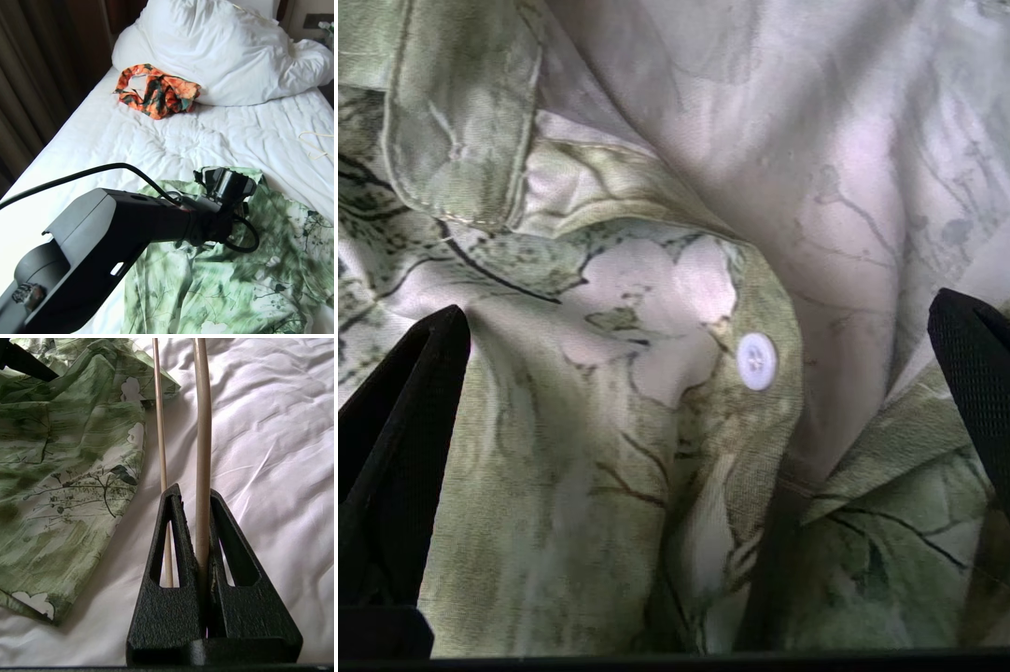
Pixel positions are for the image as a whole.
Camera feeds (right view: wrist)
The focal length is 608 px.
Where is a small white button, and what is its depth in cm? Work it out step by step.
Pixel: (755, 361)
Endpoints: (757, 332), (757, 390)
Size in the image = 390 - 332 = 58 px
Physical size ≈ 1.2 cm
Distance = focal length * physical size / size in the image = 608 * 1.2 / 58 = 12.6 cm
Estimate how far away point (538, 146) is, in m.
0.127
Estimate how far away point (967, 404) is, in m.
0.113
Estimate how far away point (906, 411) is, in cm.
13.0
